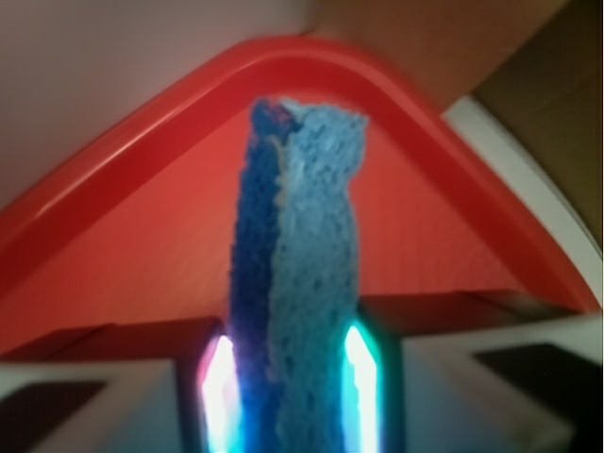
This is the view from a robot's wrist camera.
29 centimeters — is the surface at <437, 199> closer than that to the camera?
Answer:
yes
How far off is the surface at <480, 168> from whoever took this picture (centimeters)? Digits only.
Answer:
12.1
Please report the distance between the lens and the surface at <69, 155>. Give it in centimeters. Digits only.
Answer:
10.5
is the surface at <122, 156> further away than 30 centimeters from cam
Answer:
no
